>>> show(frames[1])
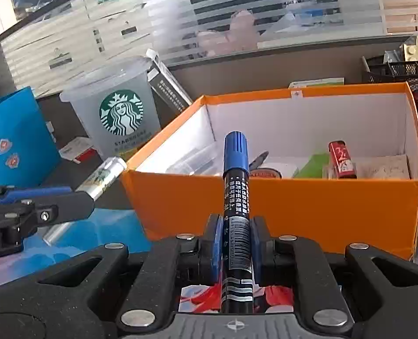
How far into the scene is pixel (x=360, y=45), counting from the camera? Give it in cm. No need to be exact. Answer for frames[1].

Roughly 45cm.

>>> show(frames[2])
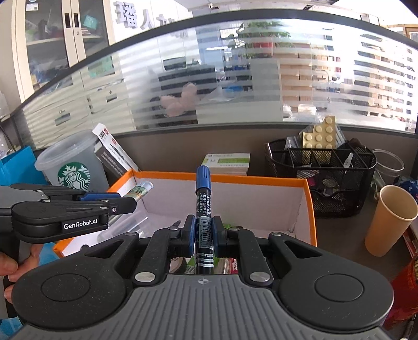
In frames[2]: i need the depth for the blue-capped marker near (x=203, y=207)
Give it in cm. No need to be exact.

About 14cm.

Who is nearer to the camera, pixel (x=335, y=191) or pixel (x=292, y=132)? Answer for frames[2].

Should be pixel (x=335, y=191).

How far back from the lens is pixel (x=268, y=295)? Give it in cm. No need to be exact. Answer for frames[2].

Its depth is about 5cm.

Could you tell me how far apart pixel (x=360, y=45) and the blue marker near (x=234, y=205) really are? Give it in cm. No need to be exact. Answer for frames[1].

Roughly 44cm in a straight line.

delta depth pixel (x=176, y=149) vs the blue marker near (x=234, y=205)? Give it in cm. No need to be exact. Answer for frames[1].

Pixel (x=176, y=149) is 29cm farther back.

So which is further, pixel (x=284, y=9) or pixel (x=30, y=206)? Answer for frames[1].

Pixel (x=284, y=9) is deeper.

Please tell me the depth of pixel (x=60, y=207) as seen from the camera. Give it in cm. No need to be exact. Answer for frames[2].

It's roughly 13cm from the lens.

